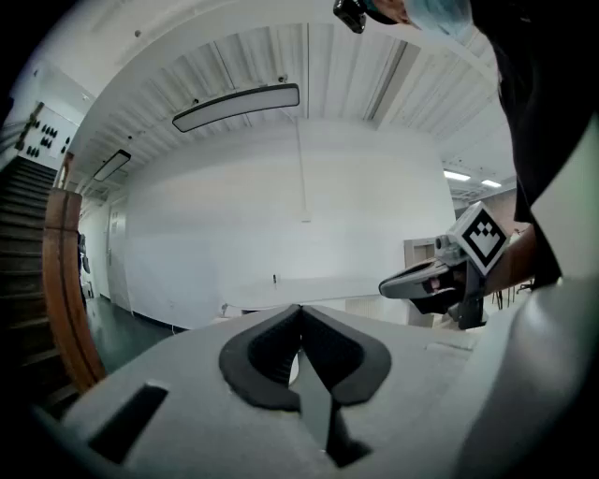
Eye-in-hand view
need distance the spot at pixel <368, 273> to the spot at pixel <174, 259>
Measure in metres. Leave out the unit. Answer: 2.21
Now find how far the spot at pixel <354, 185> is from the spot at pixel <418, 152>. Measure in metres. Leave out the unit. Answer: 1.20
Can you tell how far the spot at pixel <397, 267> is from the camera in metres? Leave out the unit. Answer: 1.29
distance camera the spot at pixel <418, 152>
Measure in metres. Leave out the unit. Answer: 1.39
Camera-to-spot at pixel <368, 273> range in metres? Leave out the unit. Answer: 1.30
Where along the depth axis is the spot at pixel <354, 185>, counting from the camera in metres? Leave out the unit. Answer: 1.38
